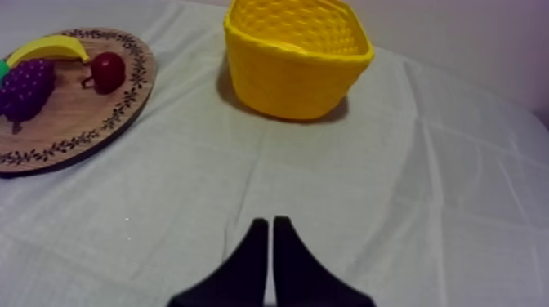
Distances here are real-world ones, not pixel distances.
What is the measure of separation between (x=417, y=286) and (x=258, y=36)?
430mm

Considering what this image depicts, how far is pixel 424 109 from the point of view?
487 millimetres

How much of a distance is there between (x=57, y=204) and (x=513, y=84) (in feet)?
2.912

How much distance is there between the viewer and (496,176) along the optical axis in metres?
0.422

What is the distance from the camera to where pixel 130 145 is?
0.311m

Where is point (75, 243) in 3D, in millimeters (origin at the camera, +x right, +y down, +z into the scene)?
(-182, 78, 227)

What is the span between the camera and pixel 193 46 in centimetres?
45.8

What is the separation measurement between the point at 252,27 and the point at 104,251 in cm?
39.2

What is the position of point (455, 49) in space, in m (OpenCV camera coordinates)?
(0.373, -0.228, 0.588)

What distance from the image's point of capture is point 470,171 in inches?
16.33

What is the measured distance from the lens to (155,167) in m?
0.302

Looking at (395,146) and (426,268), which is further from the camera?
(395,146)

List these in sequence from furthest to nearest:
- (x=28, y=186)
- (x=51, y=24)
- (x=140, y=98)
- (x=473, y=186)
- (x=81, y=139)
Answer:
(x=51, y=24), (x=473, y=186), (x=140, y=98), (x=81, y=139), (x=28, y=186)

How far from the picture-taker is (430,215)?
1.117ft

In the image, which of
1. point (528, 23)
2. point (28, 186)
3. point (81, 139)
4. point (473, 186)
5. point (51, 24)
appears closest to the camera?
point (28, 186)

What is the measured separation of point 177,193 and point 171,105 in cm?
12.8

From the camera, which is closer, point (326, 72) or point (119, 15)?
point (326, 72)

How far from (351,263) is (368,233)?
4.0 cm

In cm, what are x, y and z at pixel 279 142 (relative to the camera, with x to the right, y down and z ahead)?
(-0.4, -1.4, 36.3)

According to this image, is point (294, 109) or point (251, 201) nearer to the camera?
point (251, 201)

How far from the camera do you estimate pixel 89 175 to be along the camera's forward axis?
27.5cm

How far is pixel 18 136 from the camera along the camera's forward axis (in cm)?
27.7

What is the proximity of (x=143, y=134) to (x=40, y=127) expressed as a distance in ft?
0.450
